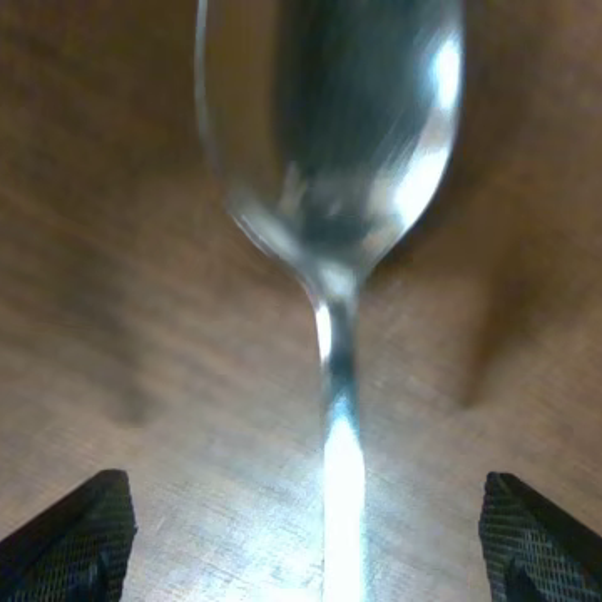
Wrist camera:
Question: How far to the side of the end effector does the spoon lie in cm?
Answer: right 0.5 cm

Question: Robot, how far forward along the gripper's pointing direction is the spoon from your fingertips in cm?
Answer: ~2.2 cm

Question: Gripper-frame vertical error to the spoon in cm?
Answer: up 6.8 cm

